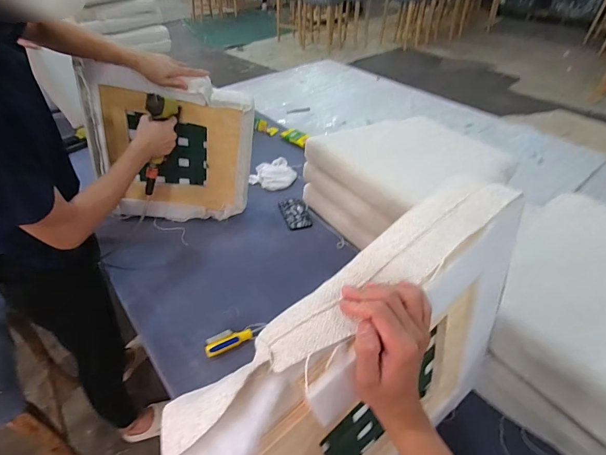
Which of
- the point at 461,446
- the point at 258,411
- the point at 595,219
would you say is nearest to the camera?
the point at 258,411

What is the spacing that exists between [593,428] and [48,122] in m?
1.13

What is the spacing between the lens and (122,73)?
92.2cm

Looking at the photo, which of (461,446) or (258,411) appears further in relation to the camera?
(461,446)

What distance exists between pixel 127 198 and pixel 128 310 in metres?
0.42

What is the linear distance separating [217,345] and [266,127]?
116.0 centimetres

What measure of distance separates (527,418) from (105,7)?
2661 mm

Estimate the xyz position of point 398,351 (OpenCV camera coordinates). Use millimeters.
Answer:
(87, 115, 340)

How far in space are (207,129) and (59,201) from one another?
1.567ft

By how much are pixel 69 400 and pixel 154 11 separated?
7.361ft

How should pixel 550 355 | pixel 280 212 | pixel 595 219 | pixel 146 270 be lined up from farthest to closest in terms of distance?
pixel 280 212, pixel 146 270, pixel 595 219, pixel 550 355

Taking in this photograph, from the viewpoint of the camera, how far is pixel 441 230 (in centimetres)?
42.8

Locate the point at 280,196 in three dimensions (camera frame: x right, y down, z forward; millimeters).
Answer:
(-87, -114, 1329)

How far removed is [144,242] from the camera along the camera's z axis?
1.08m

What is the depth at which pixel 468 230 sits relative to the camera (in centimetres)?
42.3

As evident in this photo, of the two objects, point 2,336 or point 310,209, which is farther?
point 310,209

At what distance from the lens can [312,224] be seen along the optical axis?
1.22 meters

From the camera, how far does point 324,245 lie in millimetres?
1119

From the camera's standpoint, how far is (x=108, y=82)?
947 mm

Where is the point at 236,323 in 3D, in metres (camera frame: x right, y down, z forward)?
(-0.175, 0.246, 0.914)

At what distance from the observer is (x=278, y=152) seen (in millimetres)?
1659

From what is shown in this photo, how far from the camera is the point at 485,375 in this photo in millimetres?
756
